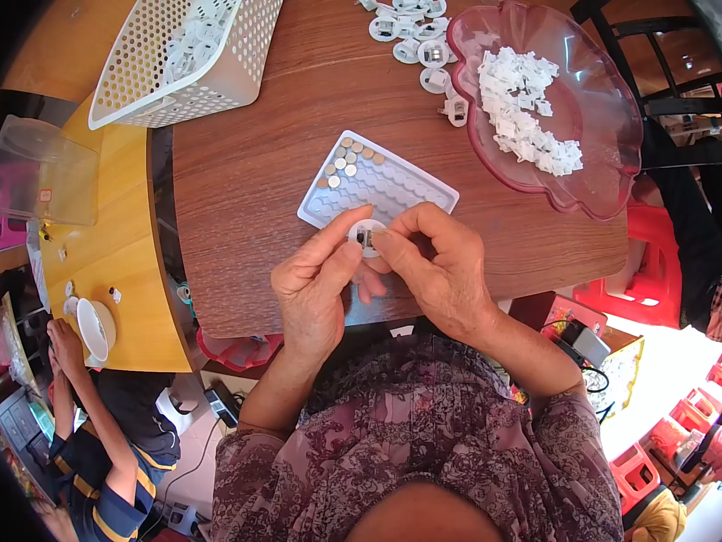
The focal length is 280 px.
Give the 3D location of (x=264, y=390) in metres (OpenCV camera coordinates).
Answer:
(-0.106, 0.127, 0.267)

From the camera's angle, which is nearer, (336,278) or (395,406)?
(336,278)

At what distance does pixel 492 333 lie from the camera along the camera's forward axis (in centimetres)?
19.9

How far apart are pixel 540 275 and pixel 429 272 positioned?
0.177 m

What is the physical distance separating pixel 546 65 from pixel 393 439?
1.443 ft

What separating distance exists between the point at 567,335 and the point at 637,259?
33.65 inches

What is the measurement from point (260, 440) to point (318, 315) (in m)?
0.179

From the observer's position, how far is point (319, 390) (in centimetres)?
37.9

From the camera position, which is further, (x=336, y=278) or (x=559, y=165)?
(x=559, y=165)

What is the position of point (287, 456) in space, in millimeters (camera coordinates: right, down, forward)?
(-71, 166, 205)

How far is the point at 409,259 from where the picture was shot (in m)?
0.192

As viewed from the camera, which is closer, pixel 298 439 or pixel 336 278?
pixel 336 278

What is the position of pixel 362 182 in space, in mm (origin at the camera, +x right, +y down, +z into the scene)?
(1, -86, 260)

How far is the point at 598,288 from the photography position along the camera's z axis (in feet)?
2.143

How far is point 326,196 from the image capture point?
264 mm

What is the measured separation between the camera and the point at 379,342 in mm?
394

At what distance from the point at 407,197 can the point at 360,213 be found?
7.1 centimetres

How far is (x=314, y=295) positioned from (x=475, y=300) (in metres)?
0.114

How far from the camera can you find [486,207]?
0.259 m

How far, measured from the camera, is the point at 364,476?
0.575 ft

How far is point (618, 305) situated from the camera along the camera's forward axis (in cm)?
57.0
